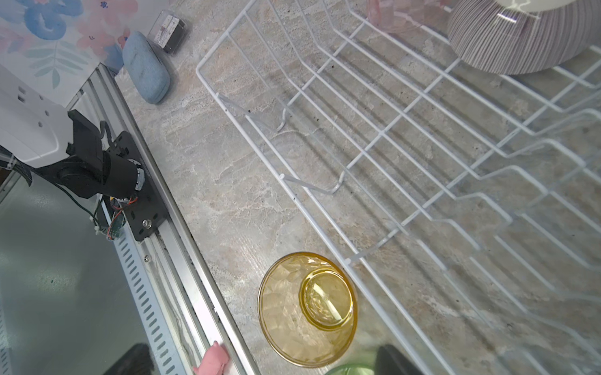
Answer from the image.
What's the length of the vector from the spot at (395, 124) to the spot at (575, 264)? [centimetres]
18.6 cm

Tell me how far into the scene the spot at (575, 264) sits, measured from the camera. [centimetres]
25.2 cm

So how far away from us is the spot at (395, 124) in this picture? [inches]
12.8 in

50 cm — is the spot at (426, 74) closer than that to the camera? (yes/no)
yes

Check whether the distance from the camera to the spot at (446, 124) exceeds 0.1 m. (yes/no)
yes

